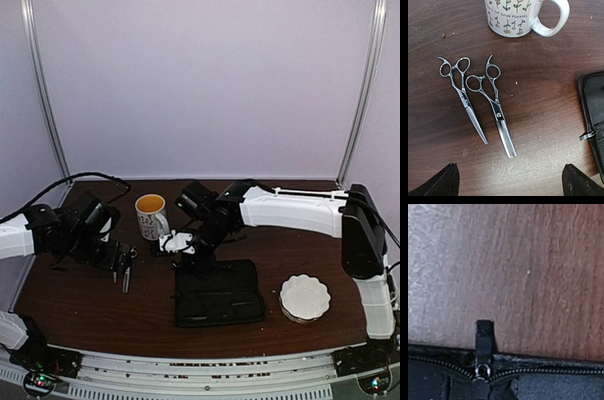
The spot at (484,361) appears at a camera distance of 6 inches.
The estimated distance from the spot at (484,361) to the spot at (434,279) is 2 inches.
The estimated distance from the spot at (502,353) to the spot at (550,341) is 1 inch.
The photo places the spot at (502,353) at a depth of 7 inches.
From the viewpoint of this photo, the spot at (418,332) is 7 inches away.
